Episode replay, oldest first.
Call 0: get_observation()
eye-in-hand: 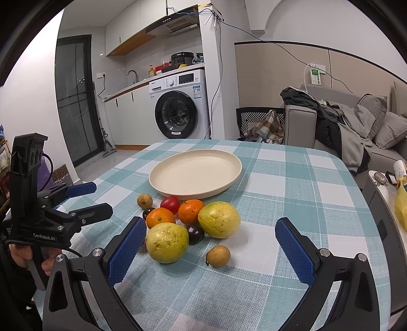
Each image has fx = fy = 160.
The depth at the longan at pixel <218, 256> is 15.1cm.
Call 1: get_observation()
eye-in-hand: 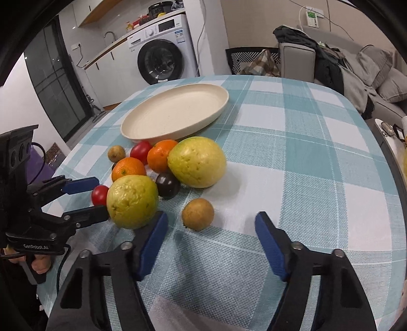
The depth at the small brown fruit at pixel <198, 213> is 11.5cm.
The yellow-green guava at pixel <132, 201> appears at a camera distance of 11.0cm.
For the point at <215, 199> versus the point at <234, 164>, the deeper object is the point at <234, 164>.
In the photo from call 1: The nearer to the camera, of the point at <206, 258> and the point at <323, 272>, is the point at <323, 272>.
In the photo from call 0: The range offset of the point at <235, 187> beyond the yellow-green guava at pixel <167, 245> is 14.6cm.
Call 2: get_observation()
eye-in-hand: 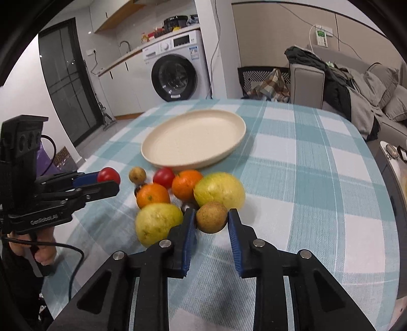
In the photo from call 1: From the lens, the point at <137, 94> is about 45.2cm away.
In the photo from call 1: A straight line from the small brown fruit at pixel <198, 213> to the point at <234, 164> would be 7.8cm long.
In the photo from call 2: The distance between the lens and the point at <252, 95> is 141.9cm.
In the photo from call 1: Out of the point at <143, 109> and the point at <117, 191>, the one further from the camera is the point at <143, 109>.
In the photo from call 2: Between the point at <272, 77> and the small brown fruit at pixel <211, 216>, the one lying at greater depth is the point at <272, 77>.
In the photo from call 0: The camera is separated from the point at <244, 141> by 51.3cm.
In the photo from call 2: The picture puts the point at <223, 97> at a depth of 116.9cm.
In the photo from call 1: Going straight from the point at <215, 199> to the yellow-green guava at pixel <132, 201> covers 7.5cm.
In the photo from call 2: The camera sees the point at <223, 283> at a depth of 12.1cm.
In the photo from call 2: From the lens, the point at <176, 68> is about 122.4cm away.
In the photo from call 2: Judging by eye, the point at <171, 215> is 13.8cm from the camera.
